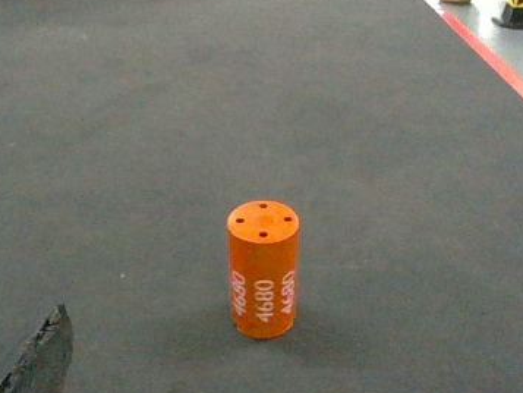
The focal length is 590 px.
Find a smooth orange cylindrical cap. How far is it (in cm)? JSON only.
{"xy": [262, 226], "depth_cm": 35.3}
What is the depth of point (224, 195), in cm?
53.4
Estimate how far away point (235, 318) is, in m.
0.384
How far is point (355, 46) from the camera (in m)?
0.948
